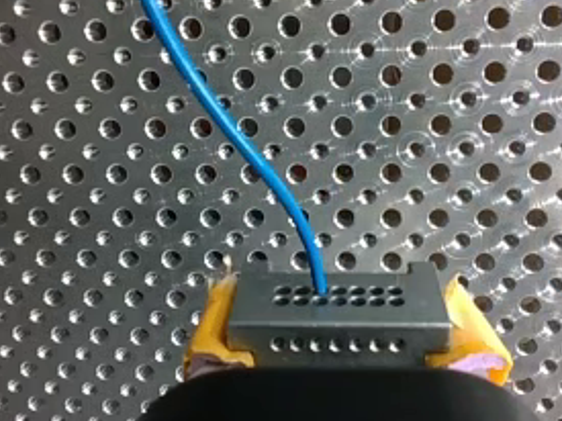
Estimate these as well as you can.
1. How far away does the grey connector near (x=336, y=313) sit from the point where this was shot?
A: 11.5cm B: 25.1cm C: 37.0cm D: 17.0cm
A: 11.5cm
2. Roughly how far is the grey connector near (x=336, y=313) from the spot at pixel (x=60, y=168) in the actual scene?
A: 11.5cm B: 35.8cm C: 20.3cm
C: 20.3cm
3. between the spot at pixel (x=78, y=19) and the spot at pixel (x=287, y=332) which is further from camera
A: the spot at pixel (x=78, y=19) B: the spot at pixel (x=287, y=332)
A: the spot at pixel (x=78, y=19)
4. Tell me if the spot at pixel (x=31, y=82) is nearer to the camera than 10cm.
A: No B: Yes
A: No
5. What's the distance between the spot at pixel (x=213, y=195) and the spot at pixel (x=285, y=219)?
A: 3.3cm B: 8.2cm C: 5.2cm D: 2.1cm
A: 3.3cm
